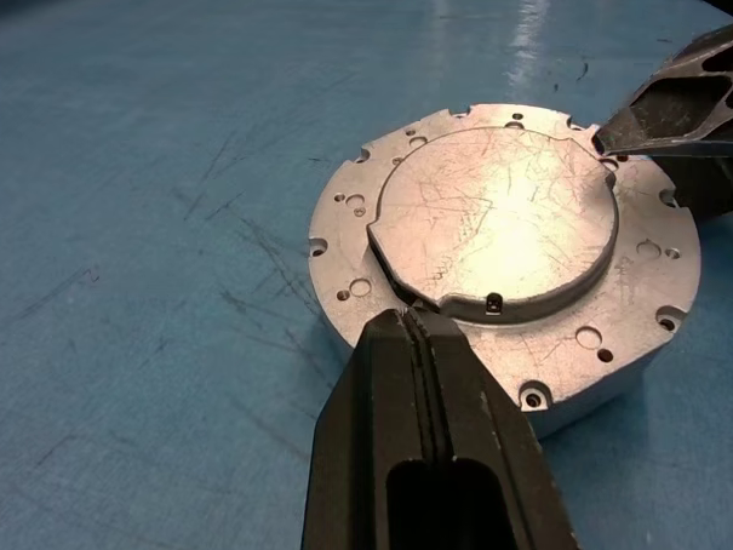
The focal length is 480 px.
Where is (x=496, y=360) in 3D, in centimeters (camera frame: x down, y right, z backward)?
(1.8, 2.7, -10.0)

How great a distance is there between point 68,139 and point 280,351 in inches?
7.38

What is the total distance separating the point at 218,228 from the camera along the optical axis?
0.615 ft

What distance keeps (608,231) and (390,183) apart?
0.054 meters

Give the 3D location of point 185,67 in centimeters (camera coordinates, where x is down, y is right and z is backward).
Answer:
(-13.4, -11.6, -30.6)

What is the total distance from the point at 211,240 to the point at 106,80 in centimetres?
18.7

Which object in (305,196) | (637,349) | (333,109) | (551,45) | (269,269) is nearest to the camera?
(637,349)

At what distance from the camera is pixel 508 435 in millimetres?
64

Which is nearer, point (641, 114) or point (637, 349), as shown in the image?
point (637, 349)

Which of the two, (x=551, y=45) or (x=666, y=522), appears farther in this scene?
(x=551, y=45)

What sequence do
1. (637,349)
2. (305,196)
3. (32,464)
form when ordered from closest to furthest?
(637,349), (32,464), (305,196)

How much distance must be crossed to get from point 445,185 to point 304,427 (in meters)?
0.073

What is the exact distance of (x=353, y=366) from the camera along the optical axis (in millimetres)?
83

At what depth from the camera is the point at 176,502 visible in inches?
4.43

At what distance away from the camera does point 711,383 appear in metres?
0.130

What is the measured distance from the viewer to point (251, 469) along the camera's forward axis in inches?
4.63

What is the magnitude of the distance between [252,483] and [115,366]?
0.059 meters

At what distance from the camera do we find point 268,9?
382mm

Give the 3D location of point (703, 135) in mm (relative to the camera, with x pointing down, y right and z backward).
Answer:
(-33, 80, -114)

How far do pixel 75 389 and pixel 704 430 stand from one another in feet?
0.560

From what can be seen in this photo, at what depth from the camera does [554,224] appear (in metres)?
0.114

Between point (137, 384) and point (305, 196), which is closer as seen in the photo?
point (137, 384)

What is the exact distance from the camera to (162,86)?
0.286 m
